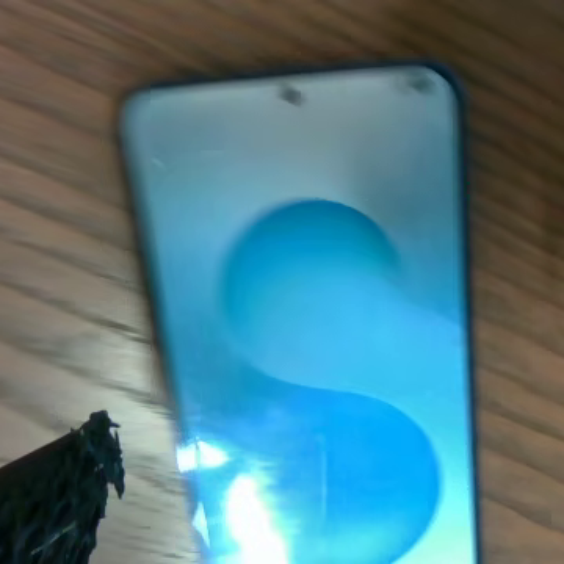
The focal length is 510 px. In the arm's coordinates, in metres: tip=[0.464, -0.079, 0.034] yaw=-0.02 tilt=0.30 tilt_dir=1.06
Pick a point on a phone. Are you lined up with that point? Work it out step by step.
Phone: pixel (296, 169)
Spot straight below the gripper: (331, 390)
Gap right in the image ≈ -0.007 m
Gap up in the image ≈ 0.055 m
Image right, in the arm's axes = (cos(yaw), sin(yaw)) = (cos(-0.02), sin(-0.02)) = (1.000, -0.020)
Image up, in the arm's axes = (-sin(yaw), cos(yaw)) = (0.020, 1.000)
Move = gap right × image right + gap up × image up = -0.007 × (1.000, -0.020) + 0.055 × (0.020, 1.000) = (-0.006, 0.055) m
Target = tip + move = (0.464, -0.079) + (-0.006, 0.055) = (0.458, -0.024) m
Distance to move = √((-0.006)² + 0.055²) = 0.055 m
Lined up (within 0.02 m)? 0.055 ≥ 0.02, so no
